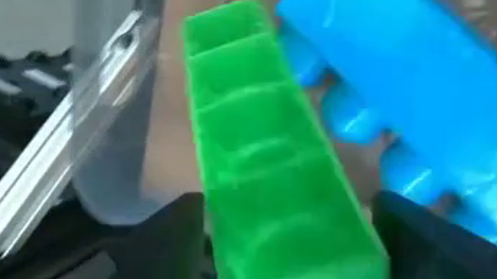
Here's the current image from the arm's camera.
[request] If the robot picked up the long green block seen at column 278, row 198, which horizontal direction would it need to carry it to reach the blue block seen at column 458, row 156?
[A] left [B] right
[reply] B
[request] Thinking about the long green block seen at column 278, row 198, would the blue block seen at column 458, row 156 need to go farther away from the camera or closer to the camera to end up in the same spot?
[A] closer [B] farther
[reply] A
